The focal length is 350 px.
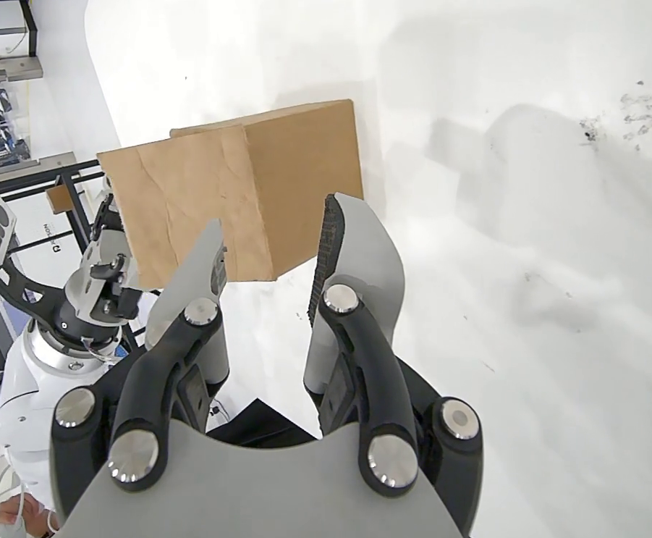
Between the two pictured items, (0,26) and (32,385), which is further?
(0,26)

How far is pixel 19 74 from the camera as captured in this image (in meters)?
3.21

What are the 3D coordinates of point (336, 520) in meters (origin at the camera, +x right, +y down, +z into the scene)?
(0.001, 0.038, 0.056)

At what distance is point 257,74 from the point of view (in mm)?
234

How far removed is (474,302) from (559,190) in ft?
0.24

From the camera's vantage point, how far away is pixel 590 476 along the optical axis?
196mm

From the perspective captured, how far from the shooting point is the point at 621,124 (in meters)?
0.12

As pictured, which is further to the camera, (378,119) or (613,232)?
(378,119)

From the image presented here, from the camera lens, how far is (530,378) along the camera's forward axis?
0.644ft

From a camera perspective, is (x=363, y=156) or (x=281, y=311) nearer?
(x=363, y=156)

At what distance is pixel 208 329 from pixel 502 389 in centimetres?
18.7

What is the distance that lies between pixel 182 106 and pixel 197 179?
0.732ft

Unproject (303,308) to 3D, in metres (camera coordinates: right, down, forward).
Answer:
(-0.025, 0.036, 0.323)

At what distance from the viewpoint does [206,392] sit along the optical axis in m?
0.09

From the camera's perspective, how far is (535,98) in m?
0.14

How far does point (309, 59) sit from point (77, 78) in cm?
354.9

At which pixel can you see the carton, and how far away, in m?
(241, 194), 0.156 m

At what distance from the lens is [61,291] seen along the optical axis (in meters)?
0.28
